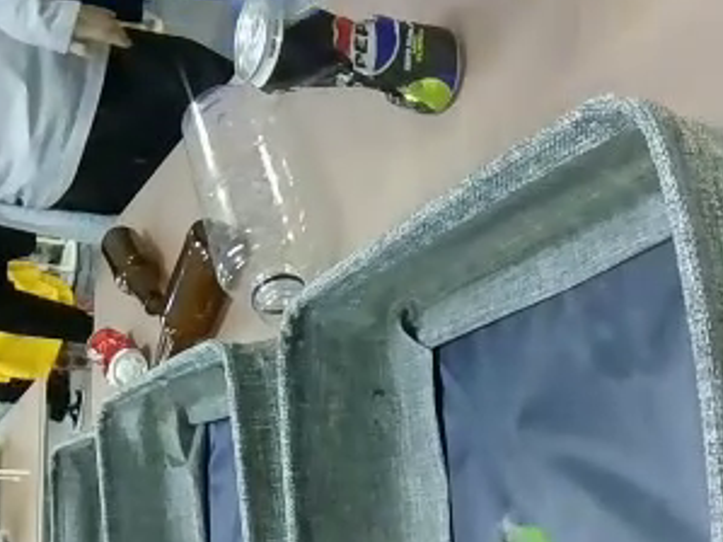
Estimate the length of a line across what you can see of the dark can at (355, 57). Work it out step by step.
True span ≈ 13.8 cm
Opposite edges: (234, 41), (459, 72)
Apparent span = √((459 - 234)² + (72 - 41)²) = 227 px
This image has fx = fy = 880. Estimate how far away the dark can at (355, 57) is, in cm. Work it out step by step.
Distance from the camera = focal length × true span / apparent span = 880 × 13.8 / 227 = 53.5 cm
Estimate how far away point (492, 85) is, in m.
0.485
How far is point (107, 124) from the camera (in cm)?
129.1
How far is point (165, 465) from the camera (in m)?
0.824
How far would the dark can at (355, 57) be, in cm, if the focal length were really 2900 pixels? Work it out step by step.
Distance from the camera = focal length × true span / apparent span = 2900 × 13.8 / 227 = 176.3 cm
